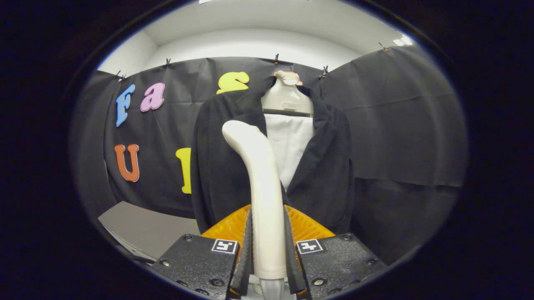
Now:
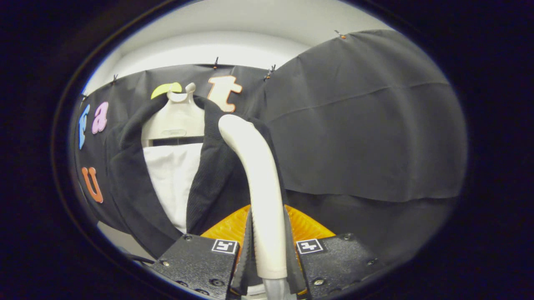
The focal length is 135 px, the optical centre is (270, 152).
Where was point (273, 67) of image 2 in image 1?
[326, 68]
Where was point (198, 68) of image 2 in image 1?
[261, 62]
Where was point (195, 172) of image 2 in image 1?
[309, 138]
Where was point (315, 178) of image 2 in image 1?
[367, 165]
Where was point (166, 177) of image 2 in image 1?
[282, 139]
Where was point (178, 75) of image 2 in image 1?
[243, 65]
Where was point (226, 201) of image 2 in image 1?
[327, 163]
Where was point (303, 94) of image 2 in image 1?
[360, 95]
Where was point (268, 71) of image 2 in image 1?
[322, 71]
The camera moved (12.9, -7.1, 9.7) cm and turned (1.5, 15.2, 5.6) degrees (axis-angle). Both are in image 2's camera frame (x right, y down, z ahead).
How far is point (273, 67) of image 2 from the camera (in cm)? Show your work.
Same point in image 1: (326, 68)
Lens distortion: too large to triangulate
Depth by eye ≈ 82.6 cm
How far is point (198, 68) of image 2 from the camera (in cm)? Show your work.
Same point in image 1: (261, 62)
Lens distortion: too large to triangulate
Depth by eye ≈ 58.2 cm
